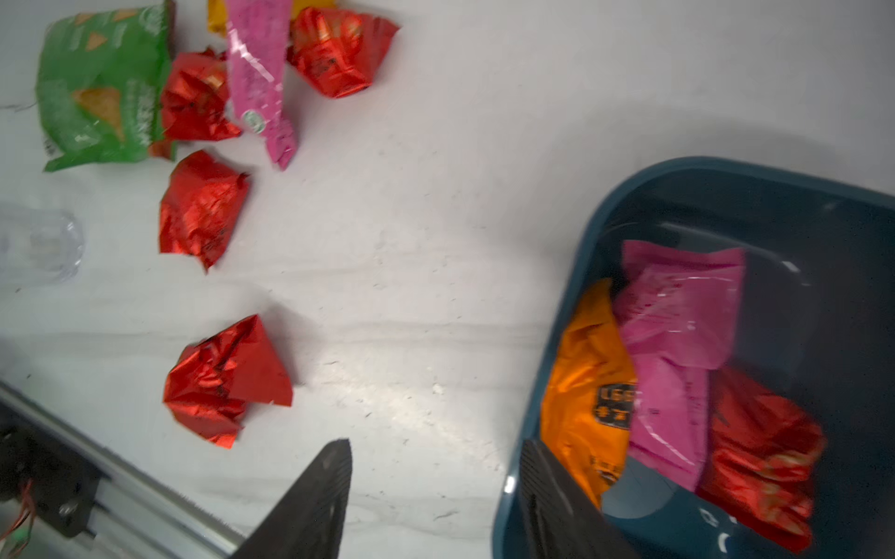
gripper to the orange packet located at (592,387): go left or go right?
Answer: right
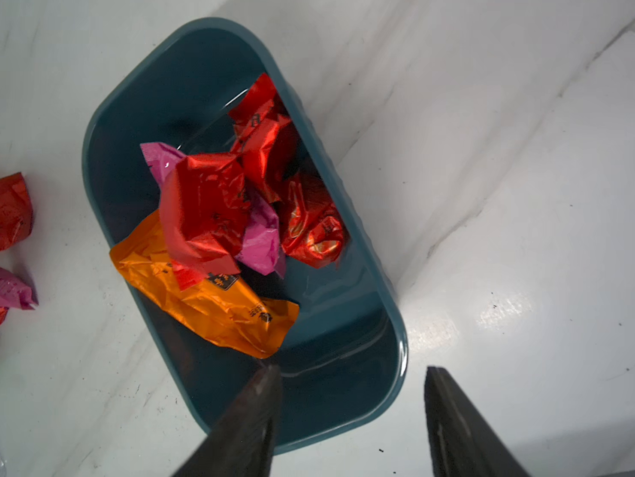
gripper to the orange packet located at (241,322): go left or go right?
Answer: left
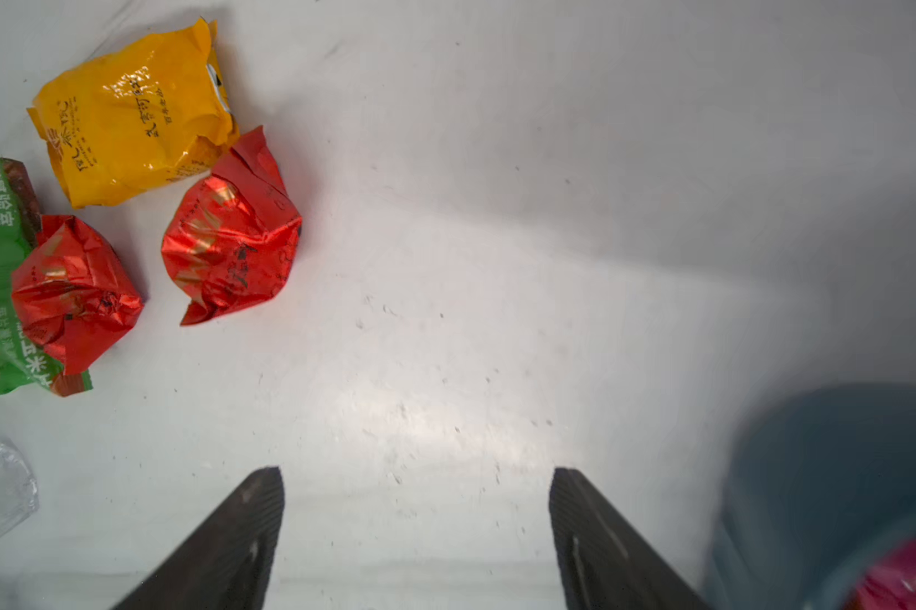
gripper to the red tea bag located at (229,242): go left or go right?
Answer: left
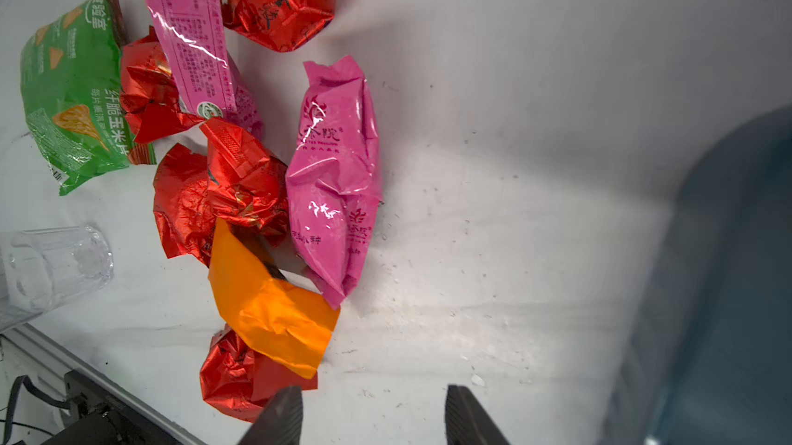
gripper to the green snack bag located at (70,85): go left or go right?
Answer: left
